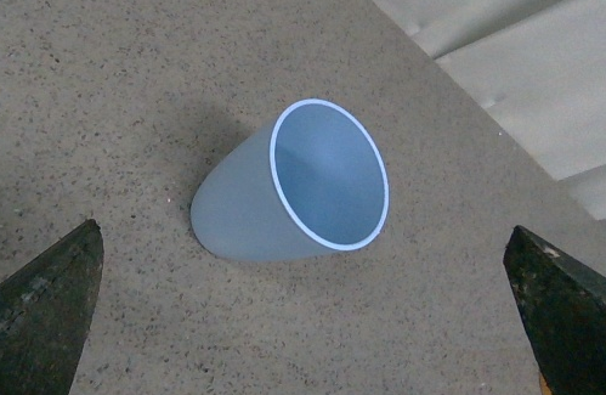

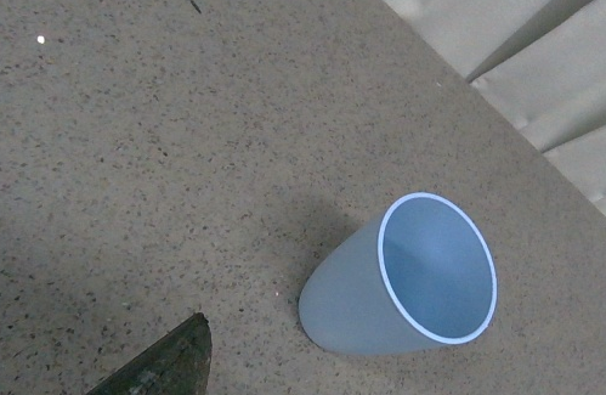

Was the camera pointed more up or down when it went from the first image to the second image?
up
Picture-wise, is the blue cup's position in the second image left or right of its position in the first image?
right
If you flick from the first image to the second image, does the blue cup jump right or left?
right
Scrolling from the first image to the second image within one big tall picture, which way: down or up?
up
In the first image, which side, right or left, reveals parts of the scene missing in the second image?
right
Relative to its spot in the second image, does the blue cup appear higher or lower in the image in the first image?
higher
